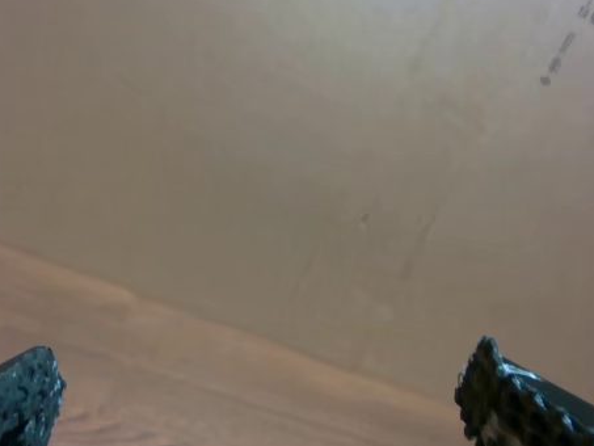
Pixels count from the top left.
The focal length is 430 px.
(1) Range to the point at 172,263?
(A) 10.3 in (B) 36.9 in (C) 15.8 in (D) 24.1 in
Solution: (D)
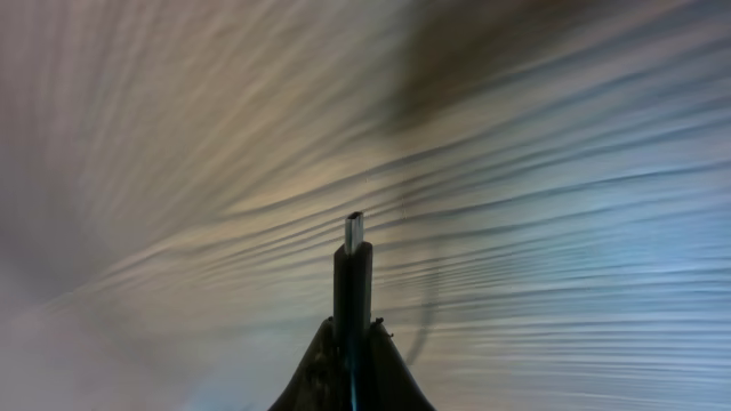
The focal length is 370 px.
(2) Range to the point at 53,203?
(A) 44.3 in (B) 9.4 in (C) 96.1 in (D) 20.4 in
Solution: (B)
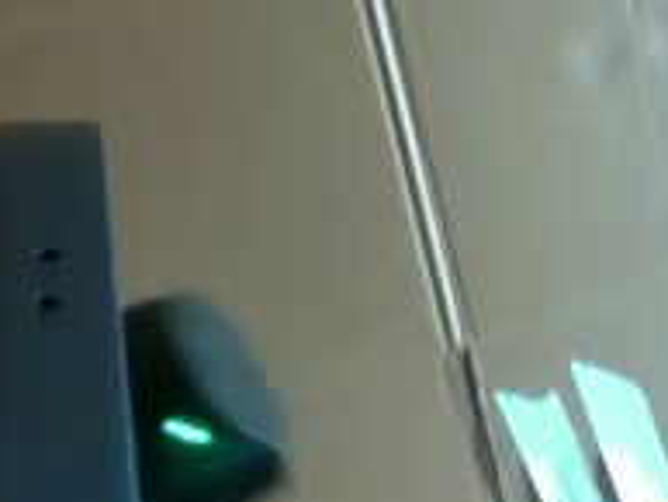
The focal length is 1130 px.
(3) Range to the point at 399,181?
(A) 39.9 in (B) 18.5 in
Solution: (A)
